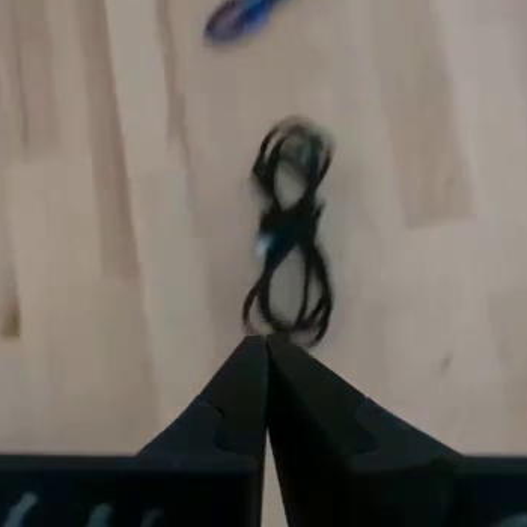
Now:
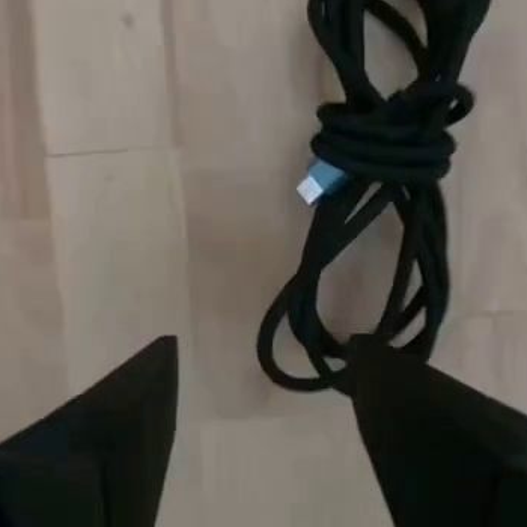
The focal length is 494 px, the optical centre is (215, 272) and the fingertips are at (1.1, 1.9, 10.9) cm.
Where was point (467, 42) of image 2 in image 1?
[319, 180]
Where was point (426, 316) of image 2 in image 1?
[321, 305]
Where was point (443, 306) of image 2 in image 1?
[328, 299]
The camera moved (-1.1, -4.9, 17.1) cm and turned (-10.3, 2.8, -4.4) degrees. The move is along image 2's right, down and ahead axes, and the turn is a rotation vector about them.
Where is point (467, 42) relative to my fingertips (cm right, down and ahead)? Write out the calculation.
Match in image 1: (319, 180)
Lens distortion: small
Corrected for the turn = (319, 180) rotated by (10.3, -2.8, 4.4) degrees = (309, 93)
Parallax in x = 309 - 467 = -158 px
Pixels from centre = 309 - 215 = 94 px
Depth = (focal length * move right - pixels from centre * move ahead) / parallax = (494 * (-1.1) - 94 * 17.1) / (-158) = (-543.4 - 1607.4) / (-158) = -2150.8 / (-158) = 13.6 cm
Right of the camera = (x - centre x) * depth / focal length = (467 - 215) * 13.6 / 494 = 6.9 cm
Down from the camera = (y - centre y) * depth / focal length = (42 - 272) * 13.6 / 494 = -6.3 cm
From the fingertips = (right, down, depth) - fingertips = (6.9, -6.3, 13.6) - (1.1, 1.9, 10.9) = (5.8, -8.2, 2.7) cm
Between the fingers? no
